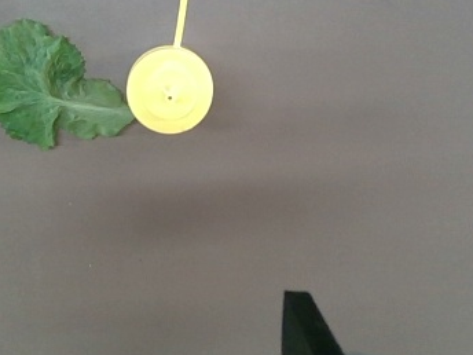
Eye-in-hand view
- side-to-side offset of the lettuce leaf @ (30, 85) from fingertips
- Left by 0.121 m
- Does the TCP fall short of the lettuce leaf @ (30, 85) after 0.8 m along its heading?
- No
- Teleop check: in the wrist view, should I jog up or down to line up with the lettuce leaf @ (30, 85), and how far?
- Up by 0.040 m
